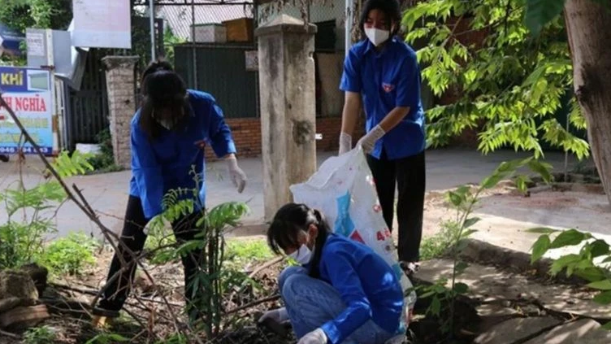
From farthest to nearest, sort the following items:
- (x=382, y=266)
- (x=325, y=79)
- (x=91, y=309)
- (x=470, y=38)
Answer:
(x=325, y=79) > (x=470, y=38) > (x=91, y=309) > (x=382, y=266)

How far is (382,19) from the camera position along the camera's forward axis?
10.7 ft

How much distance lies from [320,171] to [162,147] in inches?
31.5

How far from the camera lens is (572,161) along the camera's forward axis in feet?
33.8

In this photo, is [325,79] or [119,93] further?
[325,79]

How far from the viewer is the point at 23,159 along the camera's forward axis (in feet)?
9.77

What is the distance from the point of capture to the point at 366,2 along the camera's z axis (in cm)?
342

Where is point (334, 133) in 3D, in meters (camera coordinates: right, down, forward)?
(0.60, -0.79, 13.23)

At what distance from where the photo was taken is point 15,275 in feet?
9.90

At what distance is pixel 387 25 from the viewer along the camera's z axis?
3282 mm

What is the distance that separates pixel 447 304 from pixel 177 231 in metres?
1.36

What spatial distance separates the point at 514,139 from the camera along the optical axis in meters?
3.70

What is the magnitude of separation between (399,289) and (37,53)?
10.8 meters

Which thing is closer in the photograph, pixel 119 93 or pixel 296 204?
pixel 296 204

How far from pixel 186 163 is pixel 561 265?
2.11 meters

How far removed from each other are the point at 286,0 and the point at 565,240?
17.1 feet

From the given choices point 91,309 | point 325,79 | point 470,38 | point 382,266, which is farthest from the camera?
point 325,79

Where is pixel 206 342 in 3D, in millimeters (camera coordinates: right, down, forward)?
(-415, 717, 2675)

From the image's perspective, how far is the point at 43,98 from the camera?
10671 mm

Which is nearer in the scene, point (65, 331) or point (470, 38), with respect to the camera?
point (65, 331)

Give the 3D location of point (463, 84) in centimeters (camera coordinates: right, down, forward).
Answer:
(98, -54, 395)

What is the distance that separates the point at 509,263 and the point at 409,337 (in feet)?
2.98

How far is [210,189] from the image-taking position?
8625mm
